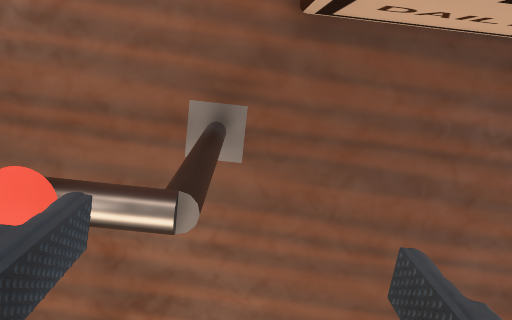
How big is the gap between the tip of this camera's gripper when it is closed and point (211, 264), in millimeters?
346

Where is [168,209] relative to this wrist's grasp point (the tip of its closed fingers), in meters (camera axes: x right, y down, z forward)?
(-0.035, -0.014, 0.020)

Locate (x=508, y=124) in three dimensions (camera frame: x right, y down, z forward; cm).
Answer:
(26.6, -3.7, 51.2)

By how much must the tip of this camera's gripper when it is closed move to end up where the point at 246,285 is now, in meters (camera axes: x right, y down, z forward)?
(-0.006, 0.103, 0.339)

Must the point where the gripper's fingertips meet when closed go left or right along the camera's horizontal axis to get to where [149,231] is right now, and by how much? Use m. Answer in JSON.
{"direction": "left", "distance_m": 0.045}

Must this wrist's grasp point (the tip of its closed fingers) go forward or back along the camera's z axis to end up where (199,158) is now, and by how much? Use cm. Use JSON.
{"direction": "forward", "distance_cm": 10.9}

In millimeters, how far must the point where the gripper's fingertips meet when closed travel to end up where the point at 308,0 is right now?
276

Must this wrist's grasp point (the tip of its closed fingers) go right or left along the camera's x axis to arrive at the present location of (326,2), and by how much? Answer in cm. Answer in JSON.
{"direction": "right", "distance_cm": 6.1}

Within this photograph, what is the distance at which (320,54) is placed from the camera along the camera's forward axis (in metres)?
0.496

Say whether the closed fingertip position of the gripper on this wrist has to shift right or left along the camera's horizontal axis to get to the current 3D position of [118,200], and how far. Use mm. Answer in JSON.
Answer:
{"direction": "left", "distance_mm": 58}

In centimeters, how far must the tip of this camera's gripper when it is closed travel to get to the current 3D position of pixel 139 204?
5.5

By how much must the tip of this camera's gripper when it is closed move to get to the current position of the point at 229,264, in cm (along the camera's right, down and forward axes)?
(-2.4, 7.9, 33.4)

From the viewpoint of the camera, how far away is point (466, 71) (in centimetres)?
50.1

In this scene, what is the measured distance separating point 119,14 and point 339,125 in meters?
0.250

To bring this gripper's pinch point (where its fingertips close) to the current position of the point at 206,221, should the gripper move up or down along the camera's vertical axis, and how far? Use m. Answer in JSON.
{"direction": "down", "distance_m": 0.030}

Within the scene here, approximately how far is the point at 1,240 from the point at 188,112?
37.1 cm

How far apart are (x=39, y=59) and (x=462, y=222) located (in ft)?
1.568

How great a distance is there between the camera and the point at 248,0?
484 millimetres

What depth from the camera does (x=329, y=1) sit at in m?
0.380

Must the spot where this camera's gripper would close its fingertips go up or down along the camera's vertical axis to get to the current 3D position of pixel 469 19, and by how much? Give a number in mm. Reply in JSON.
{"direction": "up", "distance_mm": 150}
